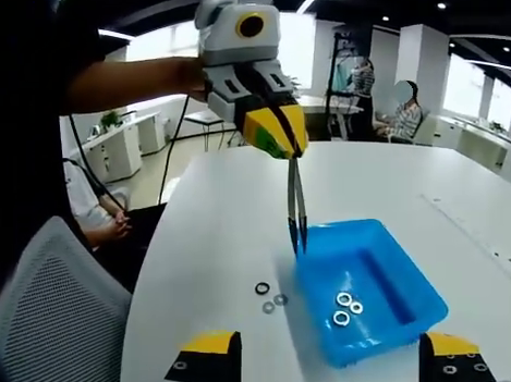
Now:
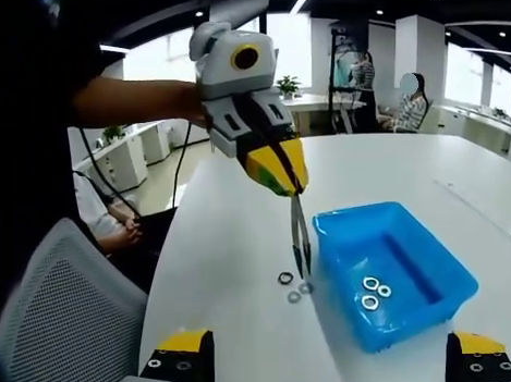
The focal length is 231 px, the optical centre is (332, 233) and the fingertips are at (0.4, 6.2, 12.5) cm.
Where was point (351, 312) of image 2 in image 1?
[321, 327]
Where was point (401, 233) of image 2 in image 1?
[380, 251]
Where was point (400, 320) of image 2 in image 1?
[370, 338]
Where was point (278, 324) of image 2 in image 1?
[252, 334]
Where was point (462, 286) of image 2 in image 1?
[433, 309]
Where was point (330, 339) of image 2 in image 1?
[300, 351]
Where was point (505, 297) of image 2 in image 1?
[480, 320]
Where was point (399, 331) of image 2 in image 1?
[367, 348]
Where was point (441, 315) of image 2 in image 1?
[411, 336]
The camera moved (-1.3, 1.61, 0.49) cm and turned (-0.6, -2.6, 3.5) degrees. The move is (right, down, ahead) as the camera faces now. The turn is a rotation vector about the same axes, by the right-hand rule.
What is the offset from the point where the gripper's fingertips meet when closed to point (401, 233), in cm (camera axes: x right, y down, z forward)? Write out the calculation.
Match in image 1: (380, 251)
Lens distortion: too large to triangulate
Estimated depth ≈ 29.9 cm
Right of the camera ≈ 9.2 cm
Down from the camera ≈ 0.1 cm
Offset = (right, down, depth) - fingertips = (9.2, 0.1, 29.9) - (0.4, 6.2, 12.5) = (8.8, -6.1, 17.4) cm
If I closed now, would that point be between the fingertips? no
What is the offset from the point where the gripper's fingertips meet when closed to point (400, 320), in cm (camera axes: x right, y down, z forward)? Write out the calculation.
Match in image 1: (370, 338)
Lens distortion: too large to triangulate
Estimated depth ≈ 16.3 cm
Right of the camera ≈ 5.2 cm
Down from the camera ≈ 6.7 cm
Offset = (right, down, depth) - fingertips = (5.2, 6.7, 16.3) - (0.4, 6.2, 12.5) = (4.8, 0.5, 3.8) cm
If I closed now, would that point be between the fingertips? no
